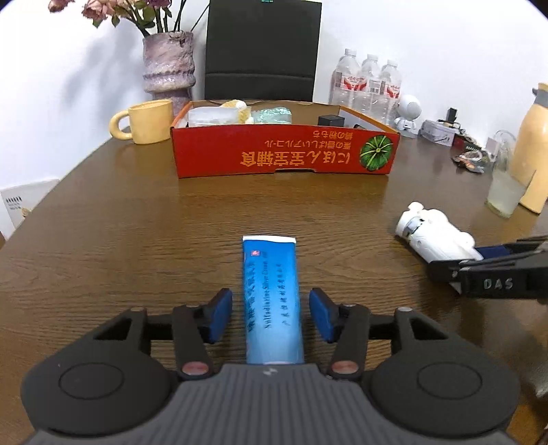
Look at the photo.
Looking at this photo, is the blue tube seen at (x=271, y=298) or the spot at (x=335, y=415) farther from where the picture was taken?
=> the blue tube seen at (x=271, y=298)
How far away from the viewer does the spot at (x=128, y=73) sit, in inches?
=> 20.9 in
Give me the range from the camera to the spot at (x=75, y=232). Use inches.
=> 8.6 in
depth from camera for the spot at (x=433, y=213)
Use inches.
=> 8.9 in
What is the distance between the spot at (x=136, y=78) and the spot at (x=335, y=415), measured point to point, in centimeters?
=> 78.7 cm
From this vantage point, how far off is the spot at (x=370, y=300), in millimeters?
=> 181 mm
